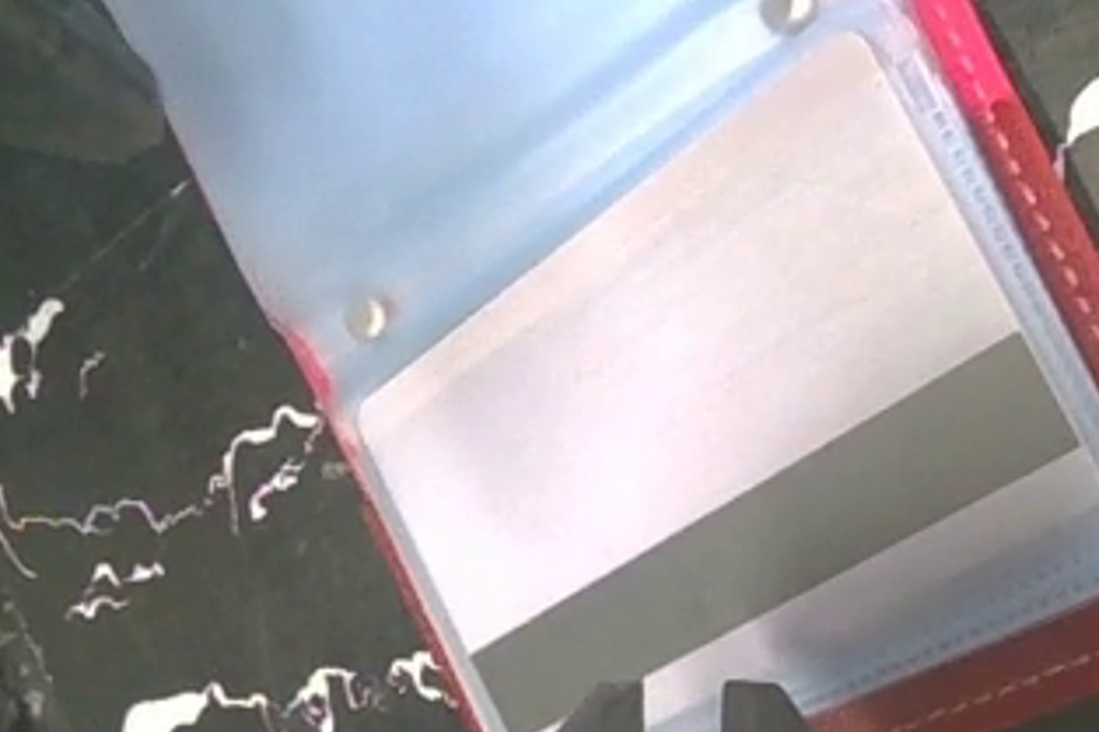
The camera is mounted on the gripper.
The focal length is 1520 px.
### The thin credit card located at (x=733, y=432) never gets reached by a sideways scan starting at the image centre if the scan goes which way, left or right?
left

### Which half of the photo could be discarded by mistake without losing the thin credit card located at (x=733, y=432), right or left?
left

